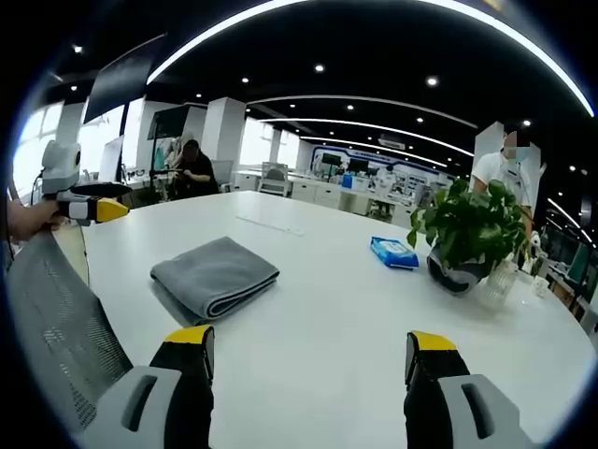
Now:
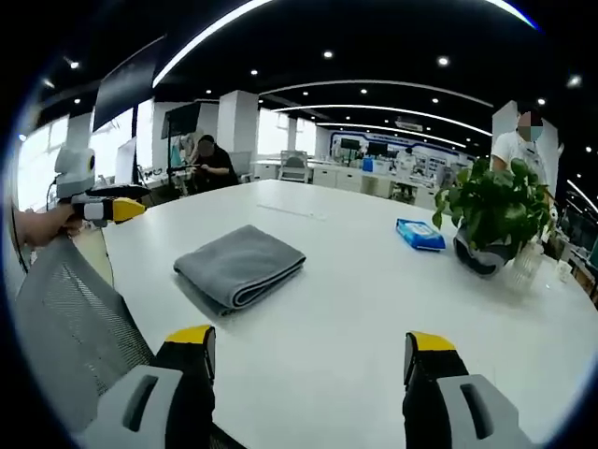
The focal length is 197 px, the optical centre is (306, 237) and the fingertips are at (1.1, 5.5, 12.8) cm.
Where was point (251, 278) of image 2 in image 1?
[226, 290]
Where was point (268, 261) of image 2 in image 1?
[243, 274]
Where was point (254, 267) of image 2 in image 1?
[229, 278]
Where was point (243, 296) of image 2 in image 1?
[217, 307]
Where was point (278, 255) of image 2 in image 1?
[253, 269]
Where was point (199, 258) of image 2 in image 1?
[176, 266]
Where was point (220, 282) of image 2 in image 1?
[195, 292]
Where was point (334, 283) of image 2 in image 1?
[306, 298]
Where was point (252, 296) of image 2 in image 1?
[226, 308]
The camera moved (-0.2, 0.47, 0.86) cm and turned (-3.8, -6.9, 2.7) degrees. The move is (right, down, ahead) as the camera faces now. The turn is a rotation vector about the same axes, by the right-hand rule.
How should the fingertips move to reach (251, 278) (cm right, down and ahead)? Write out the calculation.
Match in image 1: (226, 290)
Lens distortion: small
Corrected for the turn = (226, 290) rotated by (3.8, 6.9, -2.7) degrees = (256, 277)
Disparity in x = 256 - 251 = 5 px, too small to triangulate
Estimated depth: about 26.9 cm
Right of the camera: about -7.9 cm
Down from the camera: about 5.9 cm
Offset = (right, down, depth) - fingertips = (-7.9, 5.9, 26.9) - (1.1, 5.5, 12.8) = (-9.0, 0.4, 14.1) cm
If I closed now, would that point be between the fingertips? no
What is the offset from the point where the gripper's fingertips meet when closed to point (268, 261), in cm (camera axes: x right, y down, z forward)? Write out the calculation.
Match in image 1: (243, 274)
Lens distortion: small
Corrected for the turn = (243, 274) rotated by (3.8, 6.9, -2.7) degrees = (270, 262)
Disparity in x = 270 - 268 = 2 px, too small to triangulate
Estimated depth: about 31.8 cm
Right of the camera: about -6.3 cm
Down from the camera: about 3.9 cm
Offset = (right, down, depth) - fingertips = (-6.3, 3.9, 31.8) - (1.1, 5.5, 12.8) = (-7.4, -1.6, 19.0) cm
If I closed now, would that point be between the fingertips? no
